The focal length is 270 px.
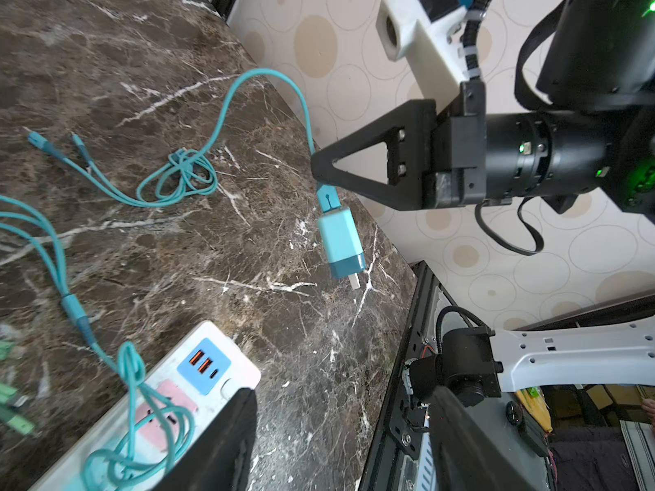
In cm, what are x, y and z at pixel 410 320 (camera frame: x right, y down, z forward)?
(16.6, 14.1, 54.0)

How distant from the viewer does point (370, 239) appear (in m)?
0.578

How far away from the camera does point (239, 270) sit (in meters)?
0.347

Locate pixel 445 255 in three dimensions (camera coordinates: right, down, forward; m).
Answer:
(0.298, 0.023, 0.675)

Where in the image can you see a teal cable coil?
(182, 178)

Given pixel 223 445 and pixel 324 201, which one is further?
pixel 324 201

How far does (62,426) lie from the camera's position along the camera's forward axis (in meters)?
0.205

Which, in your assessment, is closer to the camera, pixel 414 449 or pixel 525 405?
pixel 414 449

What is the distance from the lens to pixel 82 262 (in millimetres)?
253

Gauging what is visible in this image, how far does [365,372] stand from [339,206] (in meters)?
0.292

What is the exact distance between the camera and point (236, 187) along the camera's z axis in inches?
15.85

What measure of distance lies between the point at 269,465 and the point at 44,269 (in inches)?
10.08

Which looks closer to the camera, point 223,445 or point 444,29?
point 223,445

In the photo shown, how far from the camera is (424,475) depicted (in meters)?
0.389

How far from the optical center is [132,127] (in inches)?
13.39

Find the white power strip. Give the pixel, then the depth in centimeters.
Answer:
(211,391), 24.5 centimeters

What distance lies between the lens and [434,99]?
190 millimetres

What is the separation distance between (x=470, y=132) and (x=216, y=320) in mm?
286

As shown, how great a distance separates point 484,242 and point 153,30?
720 millimetres
